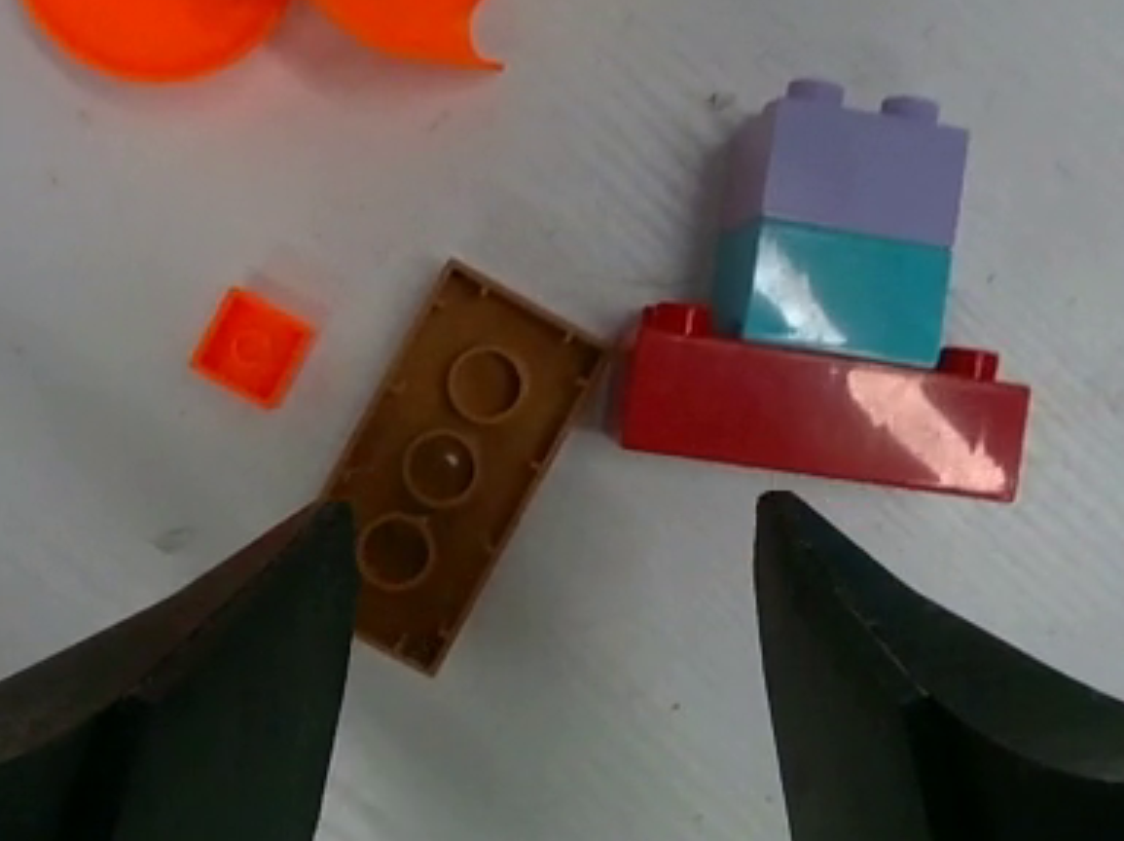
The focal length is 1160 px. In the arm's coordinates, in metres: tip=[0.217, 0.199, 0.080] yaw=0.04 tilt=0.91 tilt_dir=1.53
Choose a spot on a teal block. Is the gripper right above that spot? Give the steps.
Teal block: at (795, 287)
Spot straight below the gripper: (538, 491)
Error right in the image ≈ 0.039 m
Error up in the image ≈ 0.032 m
Image right, in the arm's axes = (cos(yaw), sin(yaw)) = (cos(0.04), sin(0.04)) = (0.999, 0.040)
Image up, in the arm's axes = (-sin(yaw), cos(yaw)) = (-0.040, 0.999)
Move = error right × image right + error up × image up = 0.039 × (0.999, 0.040) + 0.032 × (-0.040, 0.999) = (0.038, 0.034) m
Goal = tip + move = (0.217, 0.199) + (0.038, 0.034) = (0.255, 0.233) m
Length of the move = √(0.038² + 0.034²) = 0.051 m
Lined up (within 0.02 m)? 0.051 ≥ 0.02, so no
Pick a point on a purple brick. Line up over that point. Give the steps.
Purple brick: at (833, 164)
Spot straight below the gripper: (538, 491)
Error right in the image ≈ 0.045 m
Error up in the image ≈ 0.052 m
Image right, in the arm's axes = (cos(yaw), sin(yaw)) = (cos(0.04), sin(0.04)) = (0.999, 0.040)
Image up, in the arm's axes = (-sin(yaw), cos(yaw)) = (-0.040, 0.999)
Move = error right × image right + error up × image up = 0.045 × (0.999, 0.040) + 0.052 × (-0.040, 0.999) = (0.043, 0.054) m
Goal = tip + move = (0.217, 0.199) + (0.043, 0.054) = (0.260, 0.253) m
Length of the move = √(0.043² + 0.054²) = 0.069 m
Lined up before moving (within 0.02 m)? 0.069 ≥ 0.02, so no
